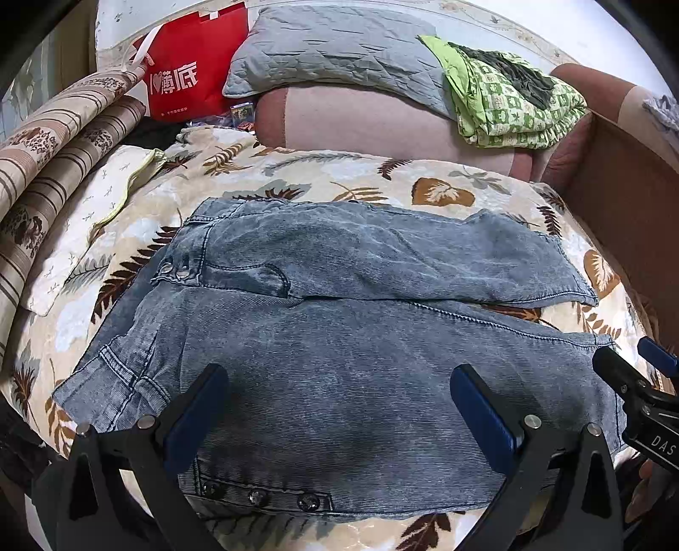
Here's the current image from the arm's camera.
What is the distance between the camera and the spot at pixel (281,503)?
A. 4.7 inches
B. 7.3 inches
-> A.
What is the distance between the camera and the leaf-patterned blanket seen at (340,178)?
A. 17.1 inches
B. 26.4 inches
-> A.
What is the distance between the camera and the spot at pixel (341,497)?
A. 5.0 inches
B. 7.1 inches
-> A.
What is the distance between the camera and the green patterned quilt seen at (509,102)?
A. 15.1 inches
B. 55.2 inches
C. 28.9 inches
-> A.
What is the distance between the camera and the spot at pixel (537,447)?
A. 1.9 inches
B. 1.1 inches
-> A.
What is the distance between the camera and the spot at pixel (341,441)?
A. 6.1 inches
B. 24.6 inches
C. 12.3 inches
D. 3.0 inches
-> A.
